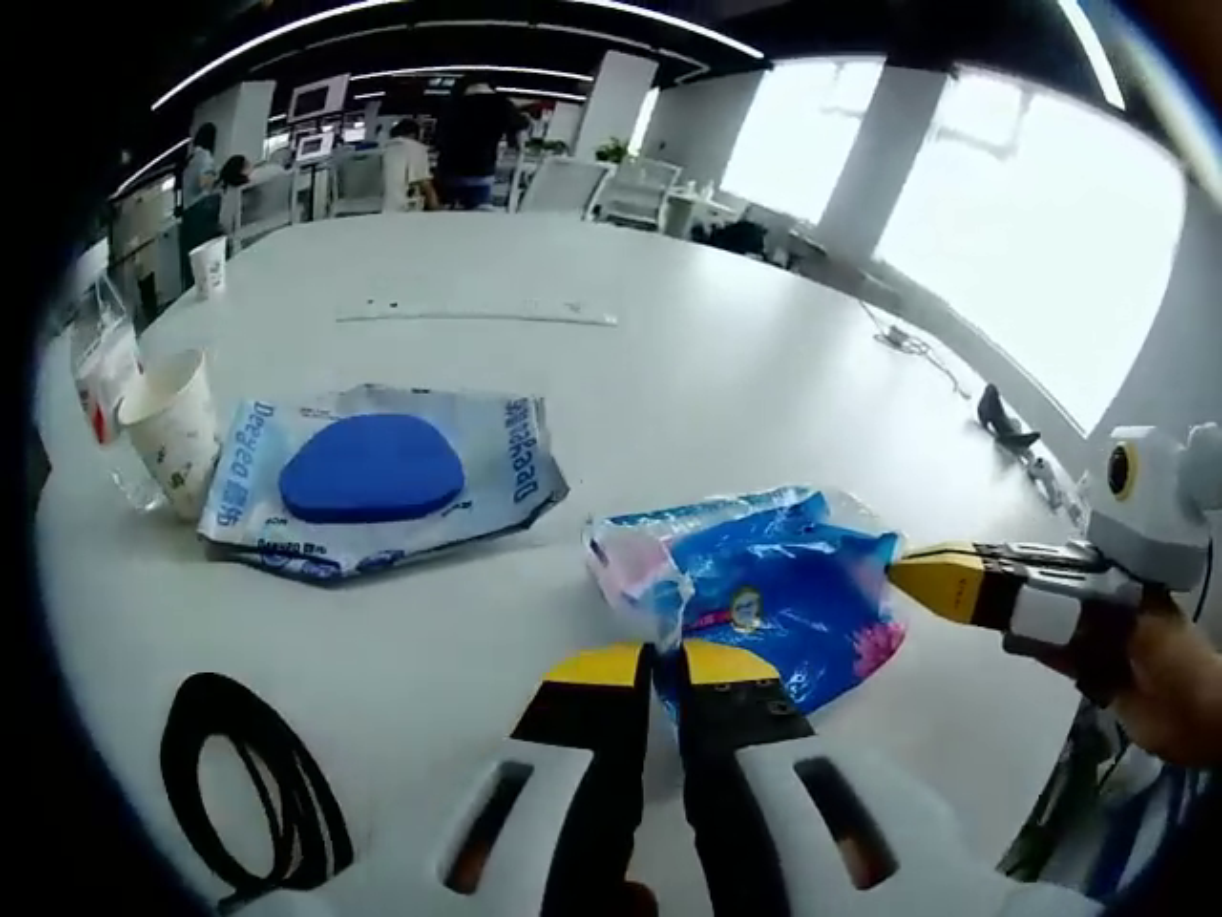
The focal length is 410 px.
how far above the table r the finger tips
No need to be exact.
53 mm.
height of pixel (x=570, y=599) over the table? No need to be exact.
0 mm.
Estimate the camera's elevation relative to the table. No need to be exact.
171 mm.
